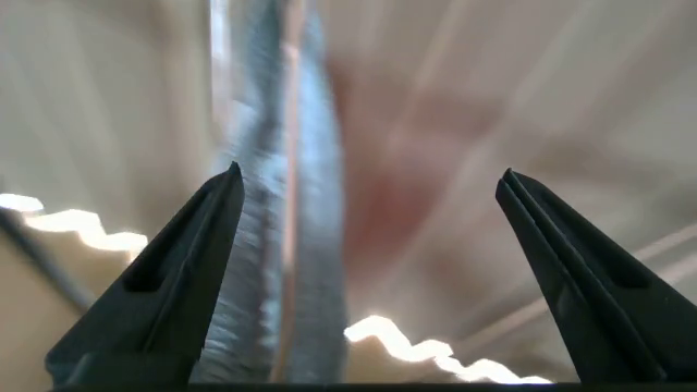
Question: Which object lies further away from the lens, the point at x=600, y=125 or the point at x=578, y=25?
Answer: Between the point at x=600, y=125 and the point at x=578, y=25, the more distant from the lens is the point at x=600, y=125.

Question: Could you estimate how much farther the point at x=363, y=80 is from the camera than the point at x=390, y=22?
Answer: Behind the point at x=390, y=22, at a greater camera distance, sits the point at x=363, y=80, by 55 millimetres.

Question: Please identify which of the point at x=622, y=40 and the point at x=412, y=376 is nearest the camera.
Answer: Of the point at x=622, y=40 and the point at x=412, y=376, the lower depth value goes to the point at x=622, y=40.

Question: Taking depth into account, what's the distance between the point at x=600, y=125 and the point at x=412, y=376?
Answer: The distance of the point at x=600, y=125 from the point at x=412, y=376 is about 863 millimetres.

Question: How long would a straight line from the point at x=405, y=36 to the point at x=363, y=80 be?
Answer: The direct distance between the point at x=405, y=36 and the point at x=363, y=80 works out to 68 millimetres.

